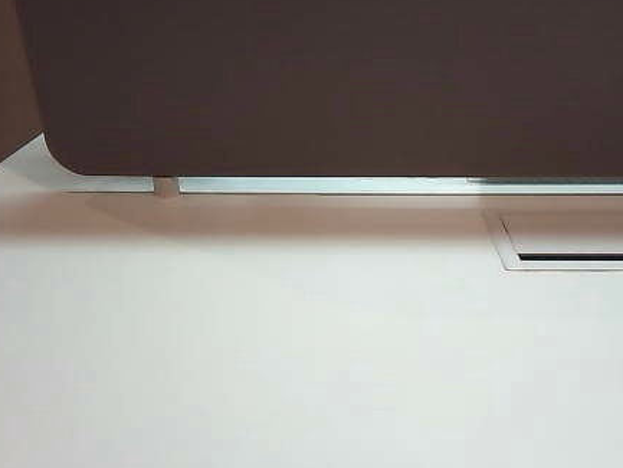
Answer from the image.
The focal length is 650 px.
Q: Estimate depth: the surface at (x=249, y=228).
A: ~569 millimeters
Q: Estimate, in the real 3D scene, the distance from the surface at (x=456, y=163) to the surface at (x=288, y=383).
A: ~309 millimeters
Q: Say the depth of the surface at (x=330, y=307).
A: ~449 millimeters
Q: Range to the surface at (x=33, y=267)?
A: ~518 millimeters
